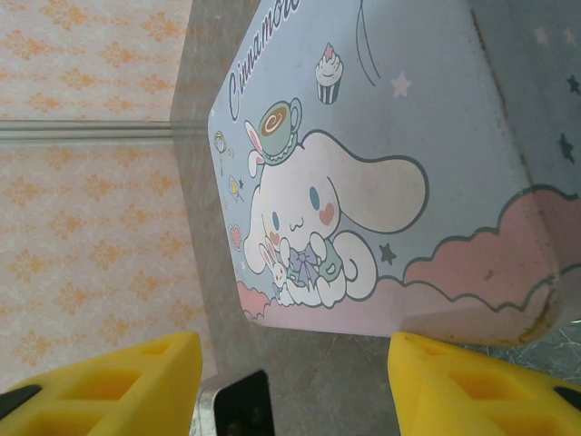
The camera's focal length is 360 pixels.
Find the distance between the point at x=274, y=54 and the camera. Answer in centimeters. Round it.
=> 13 centimetres.
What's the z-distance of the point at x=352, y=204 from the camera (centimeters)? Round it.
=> 10 centimetres.
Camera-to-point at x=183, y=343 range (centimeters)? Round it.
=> 8 centimetres.
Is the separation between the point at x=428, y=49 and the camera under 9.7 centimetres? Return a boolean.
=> True
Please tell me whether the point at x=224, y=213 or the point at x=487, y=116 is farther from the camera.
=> The point at x=224, y=213.
